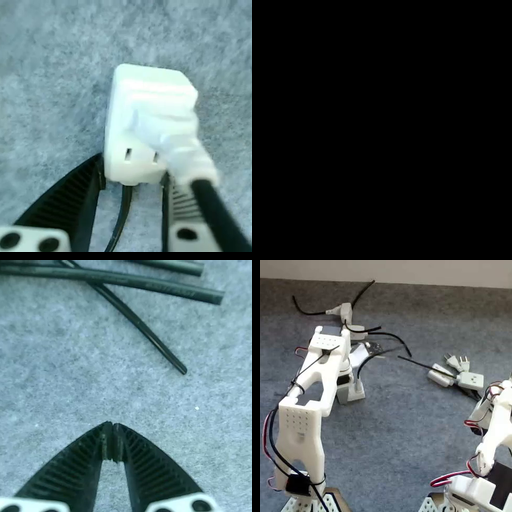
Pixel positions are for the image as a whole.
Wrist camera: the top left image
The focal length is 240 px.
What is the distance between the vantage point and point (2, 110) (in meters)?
0.09

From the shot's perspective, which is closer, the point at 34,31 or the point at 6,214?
the point at 34,31

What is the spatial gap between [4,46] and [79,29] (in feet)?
0.09

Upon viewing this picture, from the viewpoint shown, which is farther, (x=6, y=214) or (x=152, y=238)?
(x=152, y=238)

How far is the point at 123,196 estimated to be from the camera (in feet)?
0.41

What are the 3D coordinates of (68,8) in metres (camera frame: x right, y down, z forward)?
(-0.019, -0.039, 0.080)

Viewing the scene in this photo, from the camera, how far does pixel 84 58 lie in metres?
0.09

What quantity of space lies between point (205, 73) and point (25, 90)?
0.243 feet

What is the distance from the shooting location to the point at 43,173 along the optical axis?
114mm

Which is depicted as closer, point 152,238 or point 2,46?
point 2,46

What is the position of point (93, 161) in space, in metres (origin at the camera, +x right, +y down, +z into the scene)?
(-0.015, 0.017, 0.110)

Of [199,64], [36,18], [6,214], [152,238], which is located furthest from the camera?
[152,238]

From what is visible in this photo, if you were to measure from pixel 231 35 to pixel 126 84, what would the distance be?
0.164 feet

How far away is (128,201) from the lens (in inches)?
4.97

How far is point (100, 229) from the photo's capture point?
0.14 m

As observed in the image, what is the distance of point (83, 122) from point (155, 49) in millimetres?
42

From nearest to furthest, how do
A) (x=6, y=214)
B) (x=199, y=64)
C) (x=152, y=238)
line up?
(x=199, y=64) → (x=6, y=214) → (x=152, y=238)

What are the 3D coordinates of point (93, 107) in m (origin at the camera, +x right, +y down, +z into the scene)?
(-0.014, -0.008, 0.100)

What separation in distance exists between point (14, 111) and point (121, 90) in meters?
0.04

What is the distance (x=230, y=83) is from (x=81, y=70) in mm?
66

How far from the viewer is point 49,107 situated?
9.7 cm

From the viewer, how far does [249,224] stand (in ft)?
0.57

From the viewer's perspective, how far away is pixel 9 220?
12.5cm
